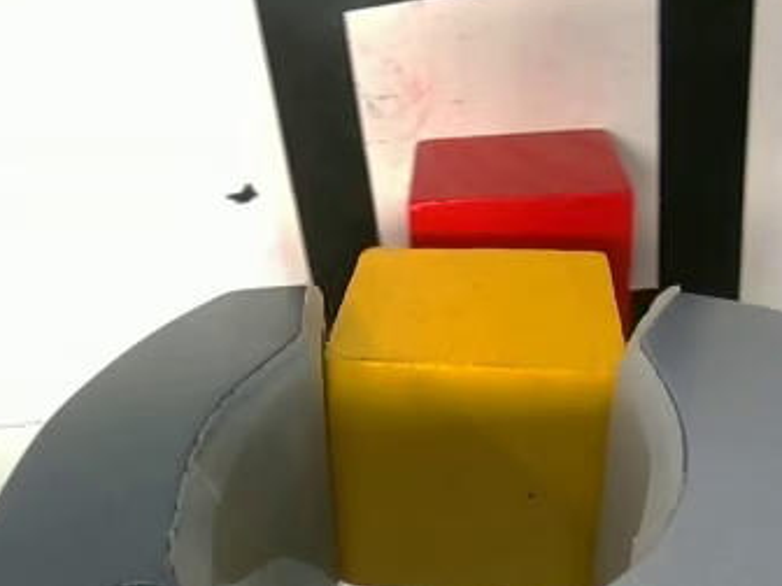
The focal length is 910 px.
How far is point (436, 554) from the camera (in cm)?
12.7
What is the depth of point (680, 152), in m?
0.19
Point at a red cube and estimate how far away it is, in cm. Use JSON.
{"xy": [552, 191], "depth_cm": 16.0}
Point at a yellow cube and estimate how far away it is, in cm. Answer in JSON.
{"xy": [522, 377], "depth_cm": 11.3}
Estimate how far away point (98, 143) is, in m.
0.21
